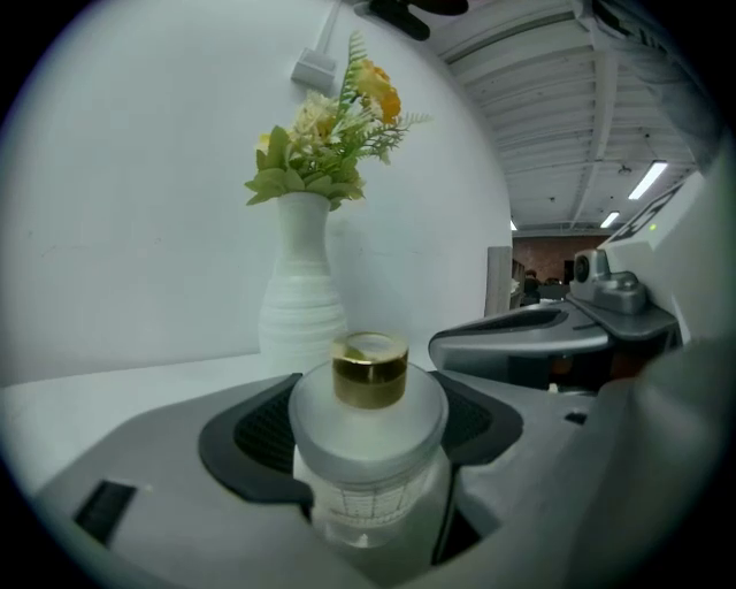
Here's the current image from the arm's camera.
Q1. Estimate the camera's range to point 342,270. Roughly is fine.
A1. Approximately 321 mm

Q2. Between point 473,301 and point 445,305, what's the distance? Roughly is fine.
A2. Approximately 295 mm

Q3. closer one? point 290,282 / point 473,301
A3. Point 290,282

Q4. Looking at this photo, what's the depth of point 512,205? Roughly is fine.
A4. Approximately 3335 mm

Q5. Point 445,305 — depth? Roughly is fine.
A5. Approximately 580 mm

